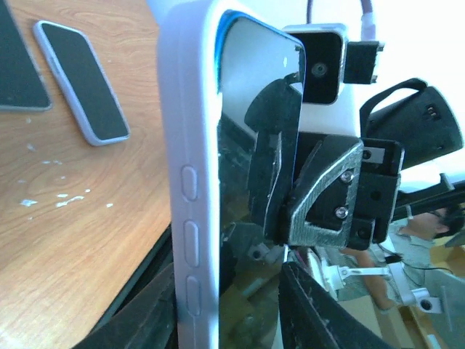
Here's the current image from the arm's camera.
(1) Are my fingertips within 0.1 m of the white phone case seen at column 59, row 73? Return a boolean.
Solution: False
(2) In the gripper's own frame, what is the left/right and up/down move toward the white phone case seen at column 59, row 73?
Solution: 0.196 m left, 0.044 m up
